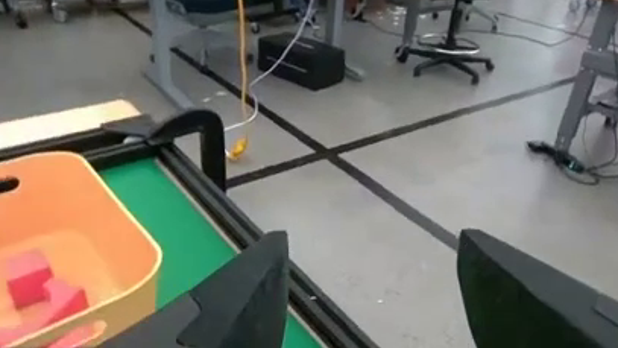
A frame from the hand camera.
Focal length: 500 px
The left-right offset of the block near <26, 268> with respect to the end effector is 23.5 cm to the left.
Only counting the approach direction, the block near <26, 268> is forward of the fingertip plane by 22.0 cm.
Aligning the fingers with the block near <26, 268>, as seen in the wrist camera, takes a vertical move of 14.5 cm down.
